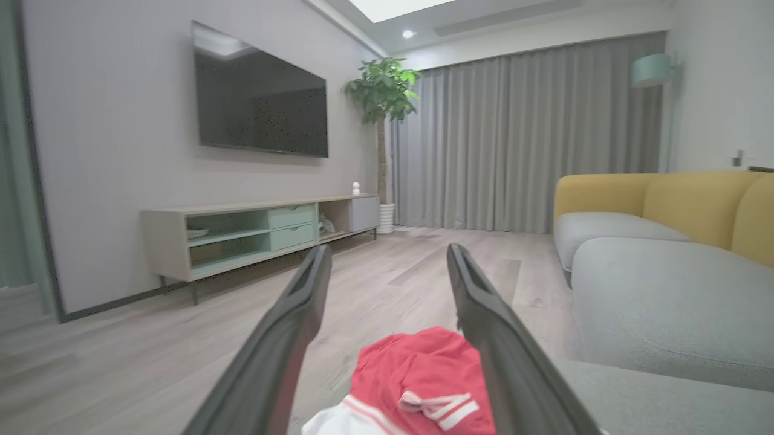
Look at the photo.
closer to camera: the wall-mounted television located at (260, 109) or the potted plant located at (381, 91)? wall-mounted television
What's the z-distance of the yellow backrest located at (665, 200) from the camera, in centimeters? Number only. 187.6
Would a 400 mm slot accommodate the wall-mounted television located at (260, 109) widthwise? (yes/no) No.
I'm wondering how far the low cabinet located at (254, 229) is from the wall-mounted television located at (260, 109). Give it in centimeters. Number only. 88.3
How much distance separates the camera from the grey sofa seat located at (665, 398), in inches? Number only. 13.0
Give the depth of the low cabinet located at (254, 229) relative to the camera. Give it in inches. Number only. 76.9
